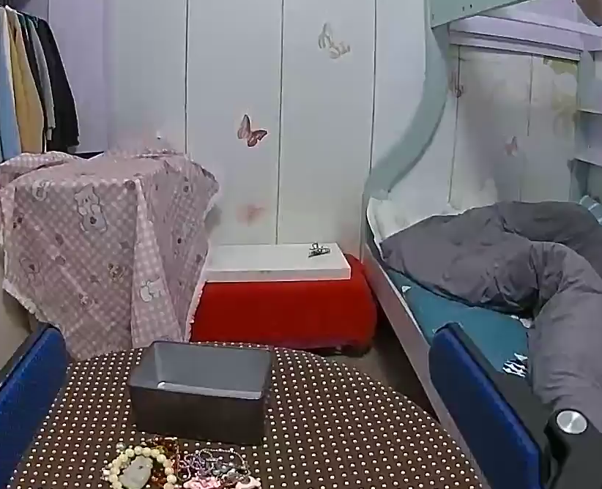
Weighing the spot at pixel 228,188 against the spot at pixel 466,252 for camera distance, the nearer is the spot at pixel 466,252.
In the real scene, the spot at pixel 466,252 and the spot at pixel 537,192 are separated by eighty-three centimetres, point to point.
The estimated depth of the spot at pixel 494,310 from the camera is one hundred thirty centimetres.
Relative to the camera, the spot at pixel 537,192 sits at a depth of two hundred one centimetres.
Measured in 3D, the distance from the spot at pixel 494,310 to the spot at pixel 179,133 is one hundred thirty-eight centimetres.
